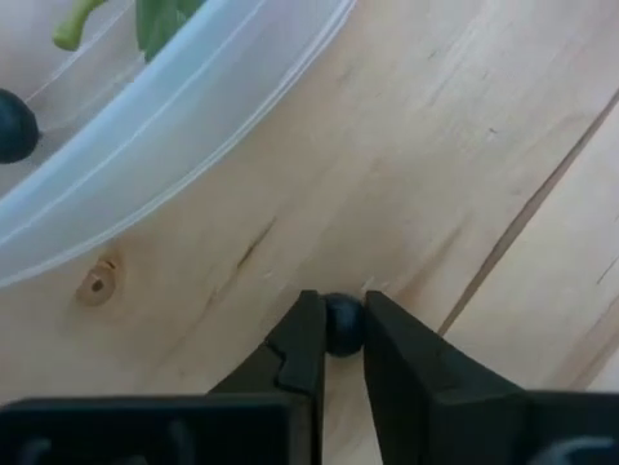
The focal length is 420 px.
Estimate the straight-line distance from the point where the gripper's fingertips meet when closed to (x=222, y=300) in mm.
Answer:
32

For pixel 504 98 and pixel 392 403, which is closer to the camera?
pixel 392 403

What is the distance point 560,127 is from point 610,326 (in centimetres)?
5.7

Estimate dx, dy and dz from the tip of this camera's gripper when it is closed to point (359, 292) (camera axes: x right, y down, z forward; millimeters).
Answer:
(5, -4, 4)

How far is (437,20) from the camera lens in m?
0.106

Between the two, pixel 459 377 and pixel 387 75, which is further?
pixel 387 75

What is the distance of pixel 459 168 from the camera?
0.111 meters

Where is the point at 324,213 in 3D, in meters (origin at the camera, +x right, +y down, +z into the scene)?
(0.004, -0.005, 0.111)

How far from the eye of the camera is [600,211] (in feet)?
0.370

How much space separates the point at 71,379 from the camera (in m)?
0.112

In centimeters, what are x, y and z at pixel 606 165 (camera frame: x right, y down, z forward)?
(7.9, -1.8, 11.2)

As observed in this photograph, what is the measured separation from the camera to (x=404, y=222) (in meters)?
0.112

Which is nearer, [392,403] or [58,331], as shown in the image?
[392,403]

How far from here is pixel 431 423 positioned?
0.059 m

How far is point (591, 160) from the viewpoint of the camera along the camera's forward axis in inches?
4.40

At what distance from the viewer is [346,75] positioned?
108 millimetres

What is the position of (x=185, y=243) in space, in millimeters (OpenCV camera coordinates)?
(-33, 3, 110)

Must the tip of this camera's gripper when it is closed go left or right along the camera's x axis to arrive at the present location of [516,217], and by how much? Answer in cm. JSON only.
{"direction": "right", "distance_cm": 4.7}

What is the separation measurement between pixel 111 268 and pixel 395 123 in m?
0.084

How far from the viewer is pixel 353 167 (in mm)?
110

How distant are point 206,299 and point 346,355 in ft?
0.130

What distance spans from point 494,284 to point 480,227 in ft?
0.053

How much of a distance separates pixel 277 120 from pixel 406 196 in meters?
0.039

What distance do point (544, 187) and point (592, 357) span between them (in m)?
0.050
